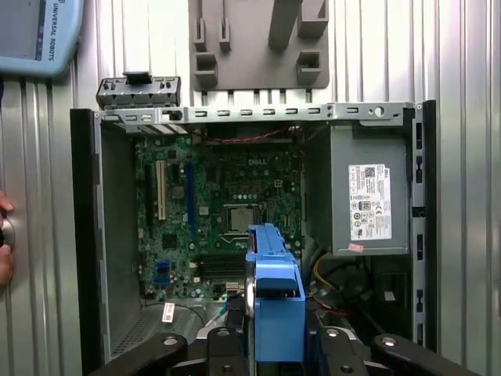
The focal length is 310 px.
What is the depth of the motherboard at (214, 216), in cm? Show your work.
Physical size ≈ 24.4 cm
Endpoints: (138, 219), (301, 214)
Size in pixels = √((301 - 138)² + (219 - 214)²) = 163 px
Depth = focal length · physical size / size in pixels = 310 · 24.4 / 163 = 46.4 cm
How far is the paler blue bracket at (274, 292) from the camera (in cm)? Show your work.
Physical size ≈ 2.1 cm
Endpoints: (254, 295), (303, 290)
Size in pixels = √((303 - 254)² + (295 - 290)²) = 49 px
Depth = focal length · physical size / size in pixels = 310 · 2.1 / 49 = 13.3 cm
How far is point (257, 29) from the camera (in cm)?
46.3
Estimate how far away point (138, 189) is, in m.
0.46
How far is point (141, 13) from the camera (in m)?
0.47
